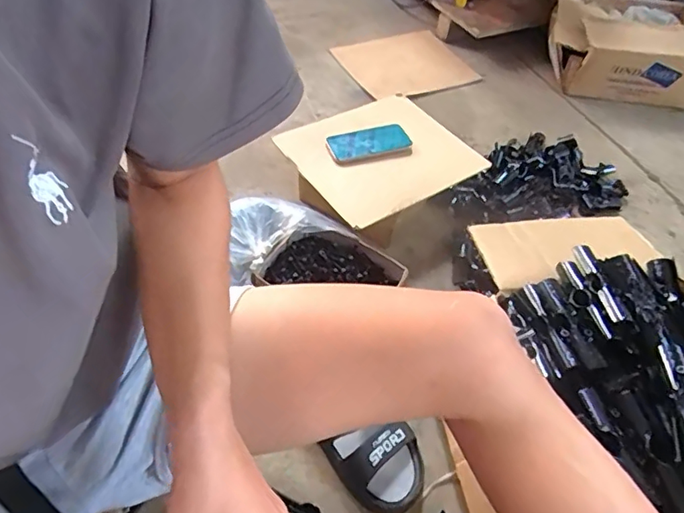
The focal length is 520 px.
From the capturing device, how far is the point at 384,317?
0.475m

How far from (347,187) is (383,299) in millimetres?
393

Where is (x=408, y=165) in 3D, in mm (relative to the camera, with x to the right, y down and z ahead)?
(116, -159, 907)

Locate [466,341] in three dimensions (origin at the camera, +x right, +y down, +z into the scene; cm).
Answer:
(11.1, 7.6, 45.9)

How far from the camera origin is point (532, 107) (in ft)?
3.927

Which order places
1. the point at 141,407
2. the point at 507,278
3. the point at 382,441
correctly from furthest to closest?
the point at 507,278 > the point at 382,441 > the point at 141,407

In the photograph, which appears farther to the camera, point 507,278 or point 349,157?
point 349,157

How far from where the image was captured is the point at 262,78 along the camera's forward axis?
0.332m

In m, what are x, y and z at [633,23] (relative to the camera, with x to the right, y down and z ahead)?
(0.719, -0.574, 1.275)

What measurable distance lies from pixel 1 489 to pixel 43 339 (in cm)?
15.4

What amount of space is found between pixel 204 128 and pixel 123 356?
20.0 centimetres

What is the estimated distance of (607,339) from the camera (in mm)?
610

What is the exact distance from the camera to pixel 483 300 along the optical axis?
491 millimetres

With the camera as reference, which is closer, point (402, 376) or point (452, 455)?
point (402, 376)

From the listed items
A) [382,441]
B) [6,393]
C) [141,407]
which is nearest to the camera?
[6,393]

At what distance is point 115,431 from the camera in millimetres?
440

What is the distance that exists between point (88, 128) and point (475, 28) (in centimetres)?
127.4

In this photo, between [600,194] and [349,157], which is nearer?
[349,157]

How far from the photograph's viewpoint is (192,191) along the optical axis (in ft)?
1.312

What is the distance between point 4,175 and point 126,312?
0.669ft

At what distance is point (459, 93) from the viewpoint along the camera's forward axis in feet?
4.214

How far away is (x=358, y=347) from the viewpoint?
46.1cm

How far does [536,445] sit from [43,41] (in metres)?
0.467
